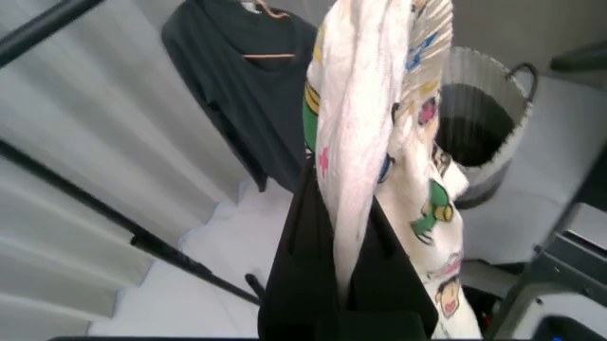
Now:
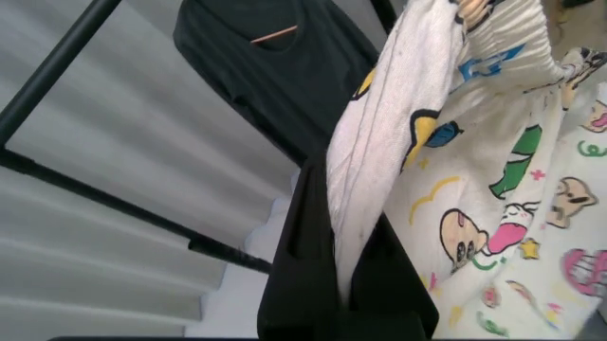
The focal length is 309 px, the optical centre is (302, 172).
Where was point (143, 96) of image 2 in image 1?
[105, 71]
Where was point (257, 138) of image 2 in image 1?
[215, 139]
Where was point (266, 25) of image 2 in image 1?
[261, 45]
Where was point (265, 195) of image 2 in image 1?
[210, 197]
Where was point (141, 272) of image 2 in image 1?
[57, 257]
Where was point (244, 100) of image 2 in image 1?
[217, 105]
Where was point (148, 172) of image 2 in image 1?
[91, 151]
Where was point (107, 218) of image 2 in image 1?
[30, 192]
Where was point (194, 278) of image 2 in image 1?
[117, 270]
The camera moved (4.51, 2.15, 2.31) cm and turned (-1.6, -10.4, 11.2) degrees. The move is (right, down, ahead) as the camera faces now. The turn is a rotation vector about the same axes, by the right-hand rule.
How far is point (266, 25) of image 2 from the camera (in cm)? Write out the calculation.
Same point in image 1: (261, 45)
Lens distortion: small
With the camera's turn undone = (261, 45) rotated by (1.6, 10.4, -11.2) degrees = (292, 42)
Shift in x = 292 - 266 = 26 px
Pixels from centre = 292 - 302 = -10 px
Depth = (focal length * move right - pixels from centre * move ahead) / shift = (309 * 4.51 - (-10) * 2.31) / 26 = (1393.59 - (-23.1)) / 26 = 1416.69 / 26 = 54.5 cm
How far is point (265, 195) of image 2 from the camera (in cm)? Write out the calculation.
Same point in image 1: (210, 197)
Lens distortion: small
With the camera's turn undone = (210, 197) rotated by (1.6, 10.4, -11.2) degrees = (274, 199)
Shift in x = 274 - 265 = 9 px, too small to triangulate
Depth: about 157.8 cm
